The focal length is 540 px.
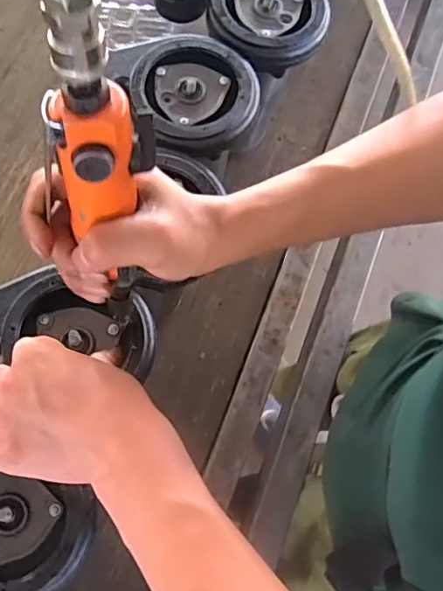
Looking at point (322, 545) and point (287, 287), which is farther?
point (287, 287)

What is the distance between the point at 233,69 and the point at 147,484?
38.4cm

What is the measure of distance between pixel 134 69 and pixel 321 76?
0.341 m

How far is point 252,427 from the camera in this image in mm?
591

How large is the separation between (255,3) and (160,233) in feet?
1.230

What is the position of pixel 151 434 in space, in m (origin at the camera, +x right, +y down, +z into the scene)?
(-0.040, 0.077, 0.293)

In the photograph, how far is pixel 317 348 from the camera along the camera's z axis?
0.632 meters

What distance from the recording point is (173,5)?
548 mm

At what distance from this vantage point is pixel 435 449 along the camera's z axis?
38.2cm

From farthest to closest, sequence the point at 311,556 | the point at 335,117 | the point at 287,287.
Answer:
the point at 335,117 → the point at 287,287 → the point at 311,556

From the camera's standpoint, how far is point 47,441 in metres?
0.308

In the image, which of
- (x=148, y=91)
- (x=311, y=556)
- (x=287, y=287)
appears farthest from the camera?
(x=287, y=287)

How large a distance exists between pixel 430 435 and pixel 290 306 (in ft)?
0.897

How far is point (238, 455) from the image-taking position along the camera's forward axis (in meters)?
0.574

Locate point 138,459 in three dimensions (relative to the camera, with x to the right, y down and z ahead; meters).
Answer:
(-0.045, 0.087, 0.281)

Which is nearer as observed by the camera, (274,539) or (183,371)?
(274,539)

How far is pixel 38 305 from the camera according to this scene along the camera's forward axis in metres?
0.420

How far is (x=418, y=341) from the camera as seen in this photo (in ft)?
1.655

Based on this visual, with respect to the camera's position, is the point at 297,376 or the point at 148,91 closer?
the point at 148,91

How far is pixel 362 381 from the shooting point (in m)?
0.549

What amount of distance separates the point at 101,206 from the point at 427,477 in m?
0.277

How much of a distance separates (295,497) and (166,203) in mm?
383

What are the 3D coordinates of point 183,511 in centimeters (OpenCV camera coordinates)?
(-2.0, 10.6, 26.3)
